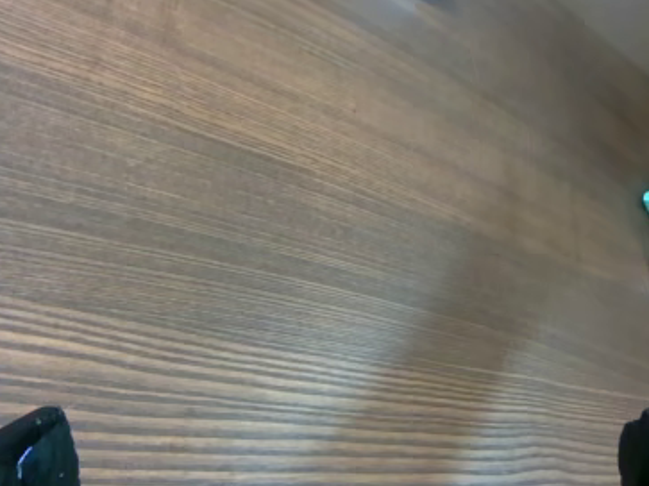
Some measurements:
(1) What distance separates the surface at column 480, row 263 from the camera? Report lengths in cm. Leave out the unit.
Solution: 48.0
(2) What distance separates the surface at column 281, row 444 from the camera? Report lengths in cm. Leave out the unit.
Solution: 32.6
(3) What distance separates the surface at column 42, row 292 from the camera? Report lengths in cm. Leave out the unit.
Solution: 27.9
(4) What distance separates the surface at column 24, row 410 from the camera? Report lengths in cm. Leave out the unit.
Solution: 26.1
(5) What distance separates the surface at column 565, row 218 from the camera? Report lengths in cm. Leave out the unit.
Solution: 58.5
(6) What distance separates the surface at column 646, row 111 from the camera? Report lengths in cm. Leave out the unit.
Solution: 81.9
